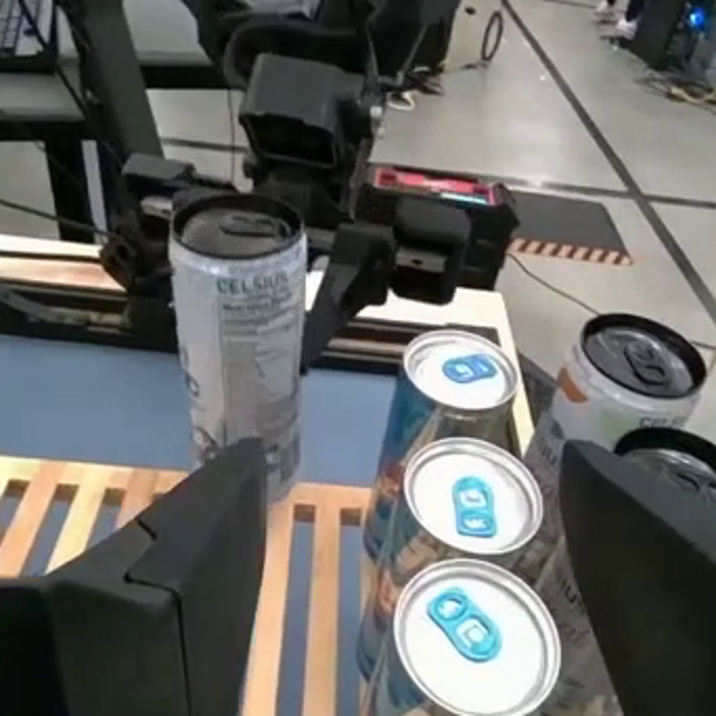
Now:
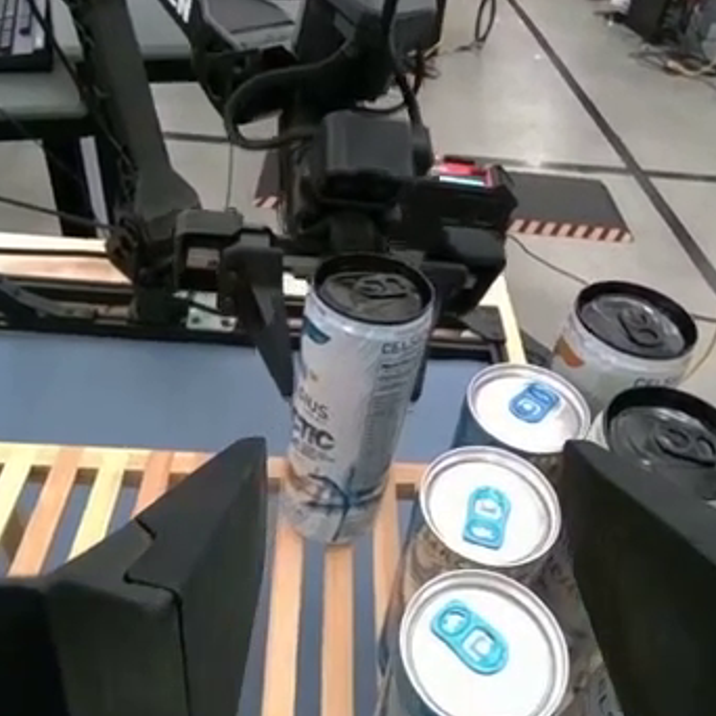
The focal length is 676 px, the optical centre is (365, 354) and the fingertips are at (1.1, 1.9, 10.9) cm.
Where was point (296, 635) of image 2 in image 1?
[280, 634]
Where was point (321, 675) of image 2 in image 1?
[304, 672]
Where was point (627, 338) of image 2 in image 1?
[632, 374]
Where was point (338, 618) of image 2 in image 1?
[323, 618]
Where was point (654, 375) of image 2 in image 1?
[660, 415]
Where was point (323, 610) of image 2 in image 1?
[309, 610]
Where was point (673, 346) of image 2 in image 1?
[680, 384]
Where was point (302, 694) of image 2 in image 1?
[284, 690]
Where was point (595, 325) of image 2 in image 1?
[600, 359]
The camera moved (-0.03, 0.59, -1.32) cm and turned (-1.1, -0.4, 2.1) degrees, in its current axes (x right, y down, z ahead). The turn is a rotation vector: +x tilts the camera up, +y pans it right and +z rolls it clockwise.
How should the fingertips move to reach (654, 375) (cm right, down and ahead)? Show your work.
In image 1: (660, 415)
Lens distortion: small
With the camera's turn undone = (660, 415) rotated by (1.1, 0.4, -2.1) degrees = (667, 391)
Disparity in y = 391 - 375 = 16 px
Pixels from centre = 391 - 354 = 37 px
Depth = (focal length × move down - pixels from centre × move ahead) / disparity = (676 × 0.59 - 37 × (-1.32)) / 16 = (398.84 - (-48.84)) / 16 = 447.68 / 16 = 28.0 cm
Right of the camera = (x - centre x) × depth / focal length = (654 - 365) × 28.0 / 676 = 12.0 cm
Down from the camera = (y - centre y) × depth / focal length = (375 - 354) × 28.0 / 676 = 0.9 cm
From the fingertips = (right, down, depth) - fingertips = (12.0, 0.9, 28.0) - (1.1, 1.9, 10.9) = (10.9, -1.0, 17.1) cm
Between the fingers? no
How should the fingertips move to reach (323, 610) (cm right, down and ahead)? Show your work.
In image 1: (309, 610)
Lens distortion: too large to triangulate
Estimated depth ≈ 35.0 cm
Right of the camera = (x - centre x) × depth / focal length = (323 - 365) × 35.0 / 676 = -2.2 cm
Down from the camera = (y - centre y) × depth / focal length = (610 - 354) × 35.0 / 676 = 13.3 cm
From the fingertips = (right, down, depth) - fingertips = (-2.2, 13.3, 35.0) - (1.1, 1.9, 10.9) = (-3.3, 11.4, 24.1) cm
Between the fingers? no
